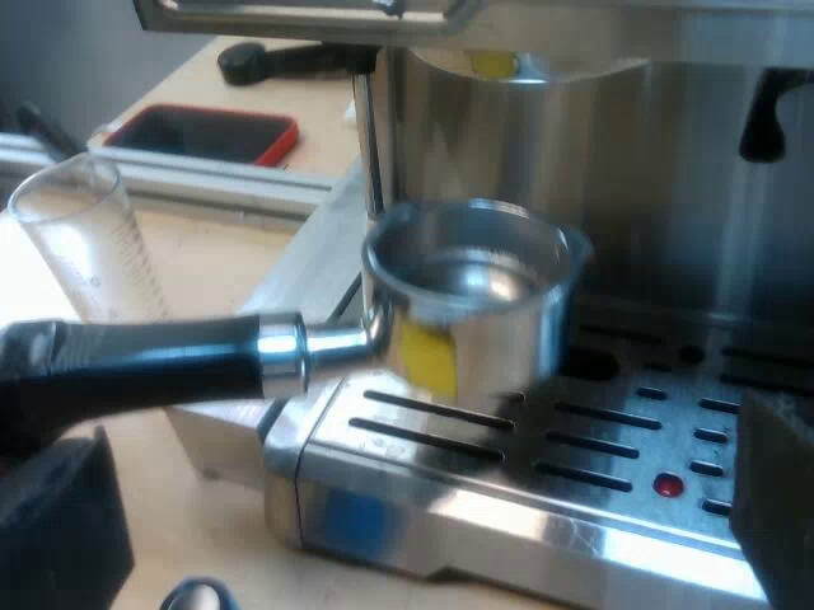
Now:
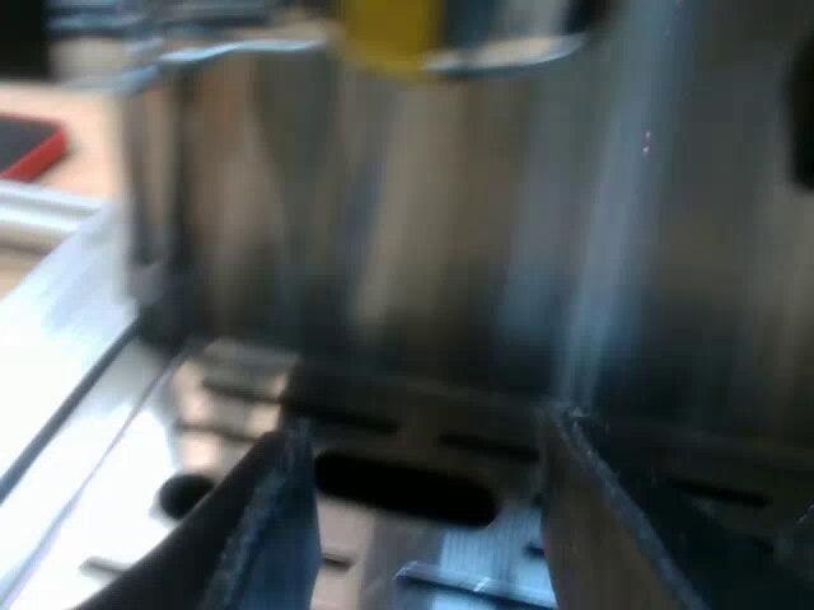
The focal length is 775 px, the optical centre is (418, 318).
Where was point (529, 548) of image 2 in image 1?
[638, 390]
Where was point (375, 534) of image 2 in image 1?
[535, 383]
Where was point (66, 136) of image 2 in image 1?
[296, 128]
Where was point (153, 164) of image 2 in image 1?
[383, 156]
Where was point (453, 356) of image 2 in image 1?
[587, 270]
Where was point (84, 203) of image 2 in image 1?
[320, 180]
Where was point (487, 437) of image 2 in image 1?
[612, 324]
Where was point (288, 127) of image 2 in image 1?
[467, 124]
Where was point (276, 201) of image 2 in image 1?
[461, 172]
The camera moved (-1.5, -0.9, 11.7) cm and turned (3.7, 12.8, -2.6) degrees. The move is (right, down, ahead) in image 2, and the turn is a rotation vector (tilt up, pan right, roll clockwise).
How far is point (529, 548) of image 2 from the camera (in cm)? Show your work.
Match in image 1: (638, 390)
Lens distortion: small
Corrected for the turn = (638, 390) rotated by (-3.7, -12.8, 2.6) degrees = (456, 443)
Disparity in y = 443 - 548 = -105 px
Pixels from centre = 443 - 318 = 125 px
Depth = (focal length · move down - pixels from centre · move ahead) / disparity = (775 · (-0.9) - 125 · 11.7) / (-105) = (-697.5 - 1462.5) / (-105) = -2160 / (-105) = 20.6 cm
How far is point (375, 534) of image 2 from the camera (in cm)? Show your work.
Match in image 1: (535, 383)
Lens distortion: small
Corrected for the turn = (535, 383) rotated by (-3.7, -12.8, 2.6) degrees = (357, 435)
Disparity in y = 435 - 534 = -99 px
Pixels from centre = 435 - 318 = 117 px
Depth = (focal length · move down - pixels from centre · move ahead) / disparity = (775 · (-0.9) - 117 · 11.7) / (-99) = (-697.5 - 1368.9) / (-99) = -2066.4 / (-99) = 20.9 cm
